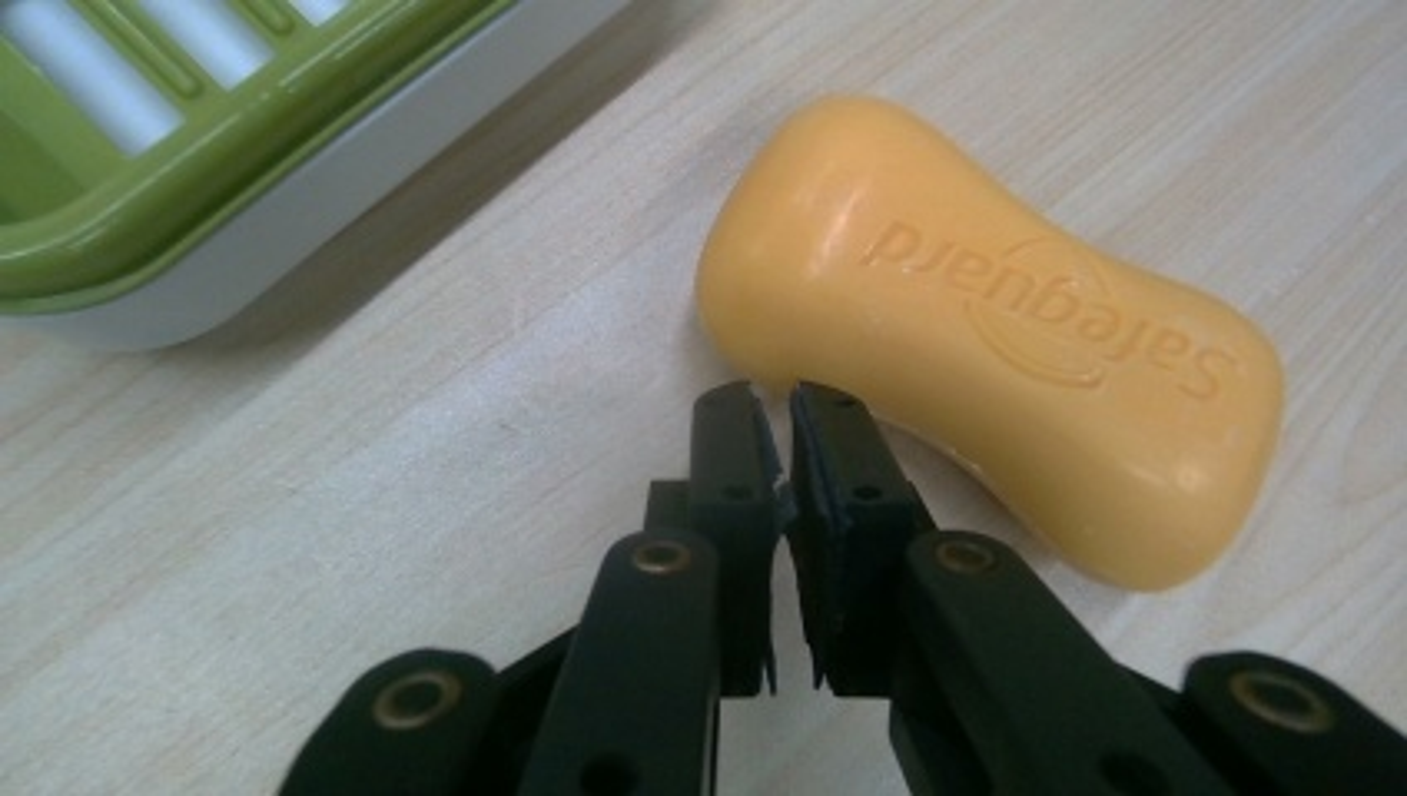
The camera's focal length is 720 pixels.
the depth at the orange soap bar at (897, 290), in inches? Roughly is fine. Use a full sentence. Seen from the camera, the orange soap bar at (897, 290) lies at a depth of 4 in.
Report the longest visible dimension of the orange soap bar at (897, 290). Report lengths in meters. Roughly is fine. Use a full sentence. The longest visible dimension of the orange soap bar at (897, 290) is 0.09 m.
